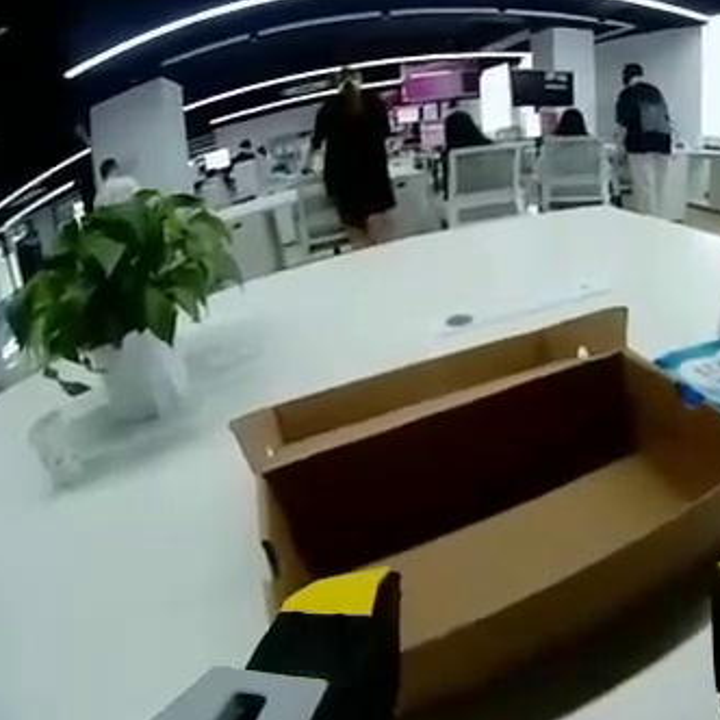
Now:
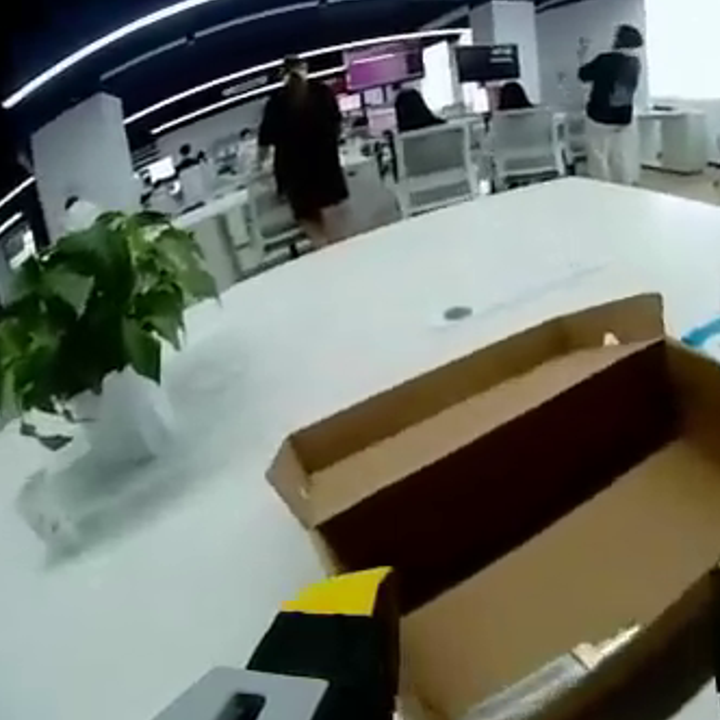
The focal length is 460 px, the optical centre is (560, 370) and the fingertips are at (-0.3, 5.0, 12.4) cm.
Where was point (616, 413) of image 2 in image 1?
[569, 417]
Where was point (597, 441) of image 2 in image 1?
[547, 442]
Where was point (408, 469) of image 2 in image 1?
[357, 436]
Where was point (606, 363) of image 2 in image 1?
[559, 368]
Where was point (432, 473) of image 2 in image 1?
[379, 443]
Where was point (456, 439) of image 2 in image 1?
[407, 417]
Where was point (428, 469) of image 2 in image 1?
[374, 438]
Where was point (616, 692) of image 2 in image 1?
[523, 667]
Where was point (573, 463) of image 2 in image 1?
[520, 459]
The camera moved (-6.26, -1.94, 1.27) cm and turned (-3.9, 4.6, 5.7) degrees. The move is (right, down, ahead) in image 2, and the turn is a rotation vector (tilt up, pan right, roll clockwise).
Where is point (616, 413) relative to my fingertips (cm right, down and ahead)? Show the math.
Same point in image 1: (569, 417)
Lens distortion: small
Without the rotation = (569, 417) rotated by (3.9, -4.6, -5.7) degrees = (535, 386)
Shift in x = 535 − 616 = -81 px
Pixels from centre = 535 − 560 = -25 px
Depth = (focal length × move right − pixels from centre × move ahead) / shift = (460 × (-6.26) − (-25) × 1.27) / (-81) = (-2879.6 − (-31.75)) / (-81) = -2847.85 / (-81) = 35.2 cm
Right of the camera = (x − centre x) × depth / focal length = (616 − 560) × 35.2 / 460 = 4.3 cm
Down from the camera = (y − centre y) × depth / focal length = (413 − 370) × 35.2 / 460 = 3.3 cm
From the fingertips = (right, down, depth) − fingertips = (4.3, 3.3, 35.2) − (-0.3, 5.0, 12.4) = (4.6, -1.7, 22.8) cm
Would closing now pinch that exact spot? no
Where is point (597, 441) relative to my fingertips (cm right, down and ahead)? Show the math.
Same point in image 1: (547, 442)
Lens distortion: small
Without the rotation = (547, 442) rotated by (3.9, -4.6, -5.7) degrees = (516, 413)
Shift in x = 516 − 597 = -81 px
Pixels from centre = 516 − 560 = -44 px
Depth = (focal length × move right − pixels from centre × move ahead) / shift = (460 × (-6.26) − (-44) × 1.27) / (-81) = (-2879.6 − (-55.88)) / (-81) = -2823.72 / (-81) = 34.9 cm
Right of the camera = (x − centre x) × depth / focal length = (597 − 560) × 34.9 / 460 = 2.8 cm
Down from the camera = (y − centre y) × depth / focal length = (441 − 370) × 34.9 / 460 = 5.4 cm
From the fingertips = (right, down, depth) − fingertips = (2.8, 5.4, 34.9) − (-0.3, 5.0, 12.4) = (3.1, 0.4, 22.5) cm
Would closing now pinch that exact spot? no
